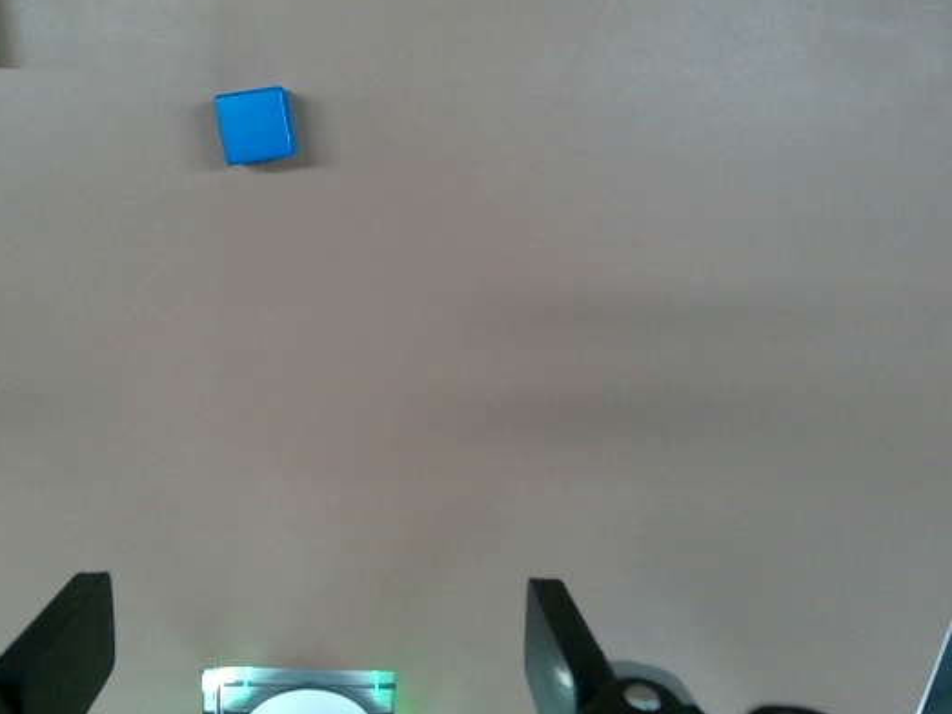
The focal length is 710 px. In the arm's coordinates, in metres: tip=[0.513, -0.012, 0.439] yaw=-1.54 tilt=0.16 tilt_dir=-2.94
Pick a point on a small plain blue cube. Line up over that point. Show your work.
Small plain blue cube: at (253, 117)
Going straight down, the gripper lands at: (340, 267)
Offset right in the image ≈ -0.058 m
Offset up in the image ≈ 0.119 m
Image right, in the arm's axes = (cos(yaw), sin(yaw)) = (cos(-1.54), sin(-1.54)) = (0.031, -1.000)
Image up, in the arm's axes = (-sin(yaw), cos(yaw)) = (1.000, 0.031)
Move = offset right × image right + offset up × image up = -0.058 × (0.031, -1.000) + 0.119 × (1.000, 0.031) = (0.117, 0.062) m
Goal = tip + move = (0.513, -0.012) + (0.117, 0.062) = (0.630, 0.050) m
Distance to move = √(0.117² + 0.062²) = 0.132 m
Lined up before the move (within 0.02 m)? 0.132 ≥ 0.02, so no
